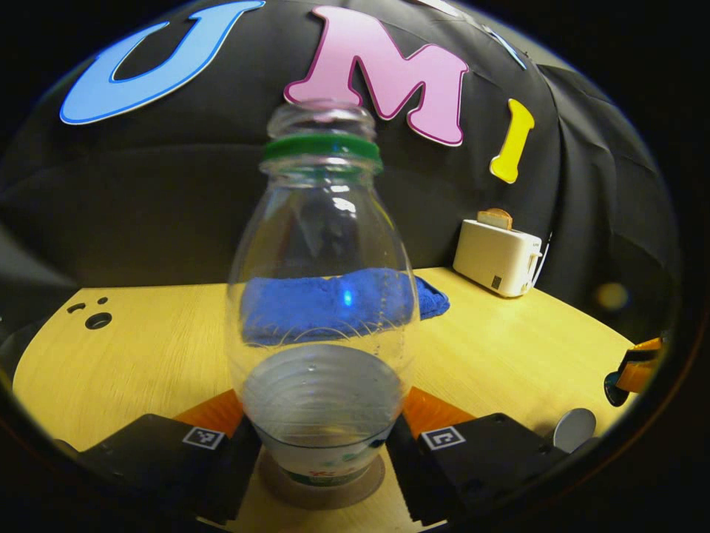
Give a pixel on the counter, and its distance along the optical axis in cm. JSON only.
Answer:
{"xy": [133, 355], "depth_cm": 16.6}

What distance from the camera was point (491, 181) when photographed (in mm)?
518

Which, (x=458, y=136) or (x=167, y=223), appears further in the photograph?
(x=458, y=136)

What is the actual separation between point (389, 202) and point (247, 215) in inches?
10.24

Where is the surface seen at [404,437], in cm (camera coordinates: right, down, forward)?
(2.3, 7.8, 7.1)

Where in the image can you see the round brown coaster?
(363, 489)

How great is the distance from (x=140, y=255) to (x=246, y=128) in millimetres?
294

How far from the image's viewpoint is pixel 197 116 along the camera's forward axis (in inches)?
8.32

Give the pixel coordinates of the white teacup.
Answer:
(574, 429)

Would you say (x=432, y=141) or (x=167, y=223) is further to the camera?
(x=432, y=141)

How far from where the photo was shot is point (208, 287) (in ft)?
1.16

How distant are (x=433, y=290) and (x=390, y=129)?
0.34m

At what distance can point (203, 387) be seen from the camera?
170 millimetres

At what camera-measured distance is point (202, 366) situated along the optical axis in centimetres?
19.7

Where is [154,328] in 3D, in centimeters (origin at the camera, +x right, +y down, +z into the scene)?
(-26.8, 9.6, 22.4)

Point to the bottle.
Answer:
[322,297]

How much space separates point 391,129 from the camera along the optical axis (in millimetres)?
349

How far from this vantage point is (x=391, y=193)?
42.7 cm

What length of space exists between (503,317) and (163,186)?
66.0 centimetres

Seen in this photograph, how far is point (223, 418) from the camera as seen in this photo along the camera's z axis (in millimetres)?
72

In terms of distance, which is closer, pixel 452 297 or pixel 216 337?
pixel 216 337
